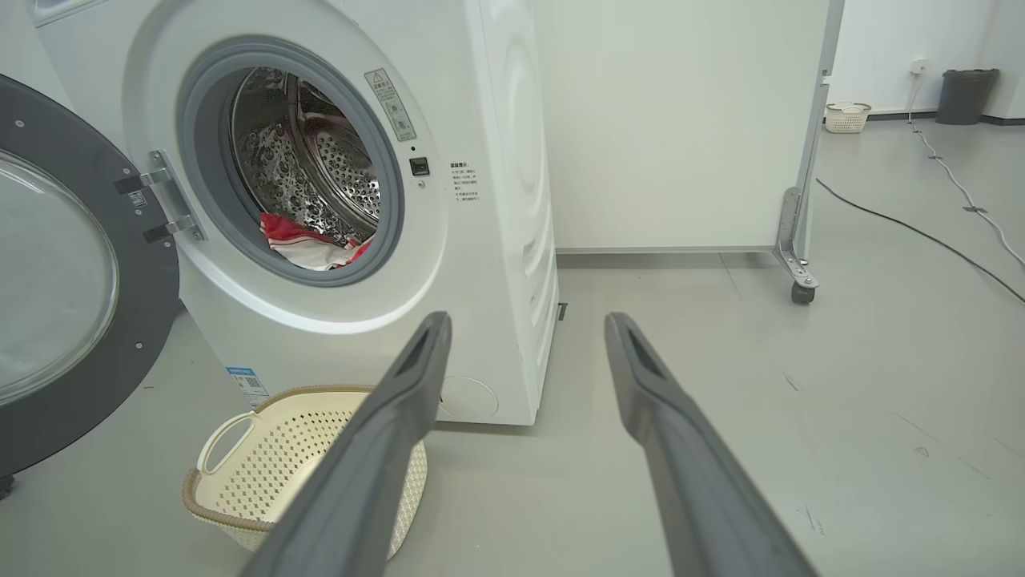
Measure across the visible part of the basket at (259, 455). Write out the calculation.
Actual span ≈ 22.0 cm
Opposite edges: (211, 523), (309, 387)
Span in pixels = sqrt((309 - 211)^2 + (523 - 387)^2) = 168 px
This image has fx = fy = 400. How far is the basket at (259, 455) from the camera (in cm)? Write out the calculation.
Depth = focal length * actual span / span in pixels = 400 * 22.0 / 168 = 52.4 cm
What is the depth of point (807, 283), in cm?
85.6
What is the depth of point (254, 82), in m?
0.56
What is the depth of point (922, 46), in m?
2.17
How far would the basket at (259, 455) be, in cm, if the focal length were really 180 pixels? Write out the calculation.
Depth = focal length * actual span / span in pixels = 180 * 22.0 / 168 = 23.6 cm
